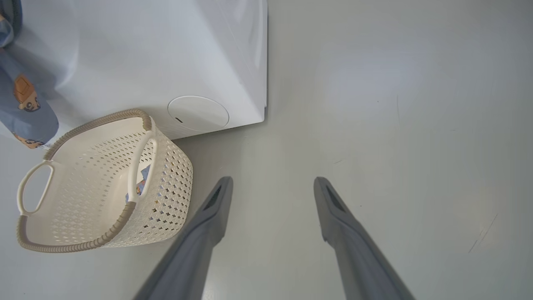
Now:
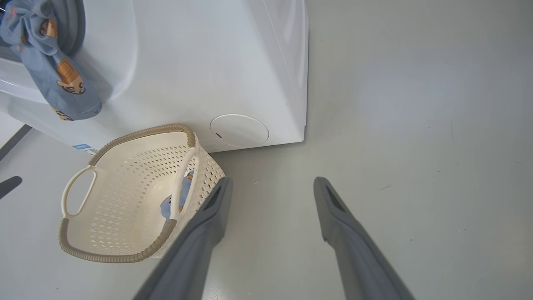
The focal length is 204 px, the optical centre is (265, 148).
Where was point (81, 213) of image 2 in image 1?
[40, 209]
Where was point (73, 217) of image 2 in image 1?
[31, 214]
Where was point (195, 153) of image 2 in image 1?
[152, 136]
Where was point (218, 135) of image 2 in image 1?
[178, 119]
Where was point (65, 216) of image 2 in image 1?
[22, 213]
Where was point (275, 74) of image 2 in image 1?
[223, 52]
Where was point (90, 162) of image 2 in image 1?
[46, 157]
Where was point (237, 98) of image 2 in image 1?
[191, 79]
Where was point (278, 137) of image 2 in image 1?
[238, 119]
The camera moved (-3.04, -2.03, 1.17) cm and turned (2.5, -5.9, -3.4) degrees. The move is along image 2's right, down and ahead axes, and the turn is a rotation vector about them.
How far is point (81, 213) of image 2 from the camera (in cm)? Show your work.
Match in image 1: (40, 209)
Lens distortion: too large to triangulate
Depth by eye ~ 38.1 cm
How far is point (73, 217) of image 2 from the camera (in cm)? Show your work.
Match in image 1: (31, 214)
Lens distortion: too large to triangulate
Depth by eye ~ 36.7 cm
